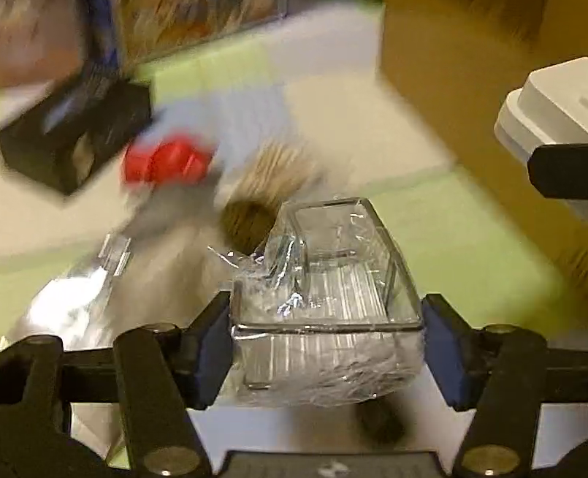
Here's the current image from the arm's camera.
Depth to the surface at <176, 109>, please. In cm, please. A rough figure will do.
Approx. 50 centimeters
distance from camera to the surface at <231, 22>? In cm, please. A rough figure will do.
Approx. 59 centimeters
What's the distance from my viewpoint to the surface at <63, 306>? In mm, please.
Approx. 273 millimeters
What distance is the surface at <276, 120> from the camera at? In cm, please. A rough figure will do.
Approx. 49 centimeters
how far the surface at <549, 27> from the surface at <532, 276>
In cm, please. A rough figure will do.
Approx. 35 centimeters
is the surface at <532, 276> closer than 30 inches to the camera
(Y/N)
Y
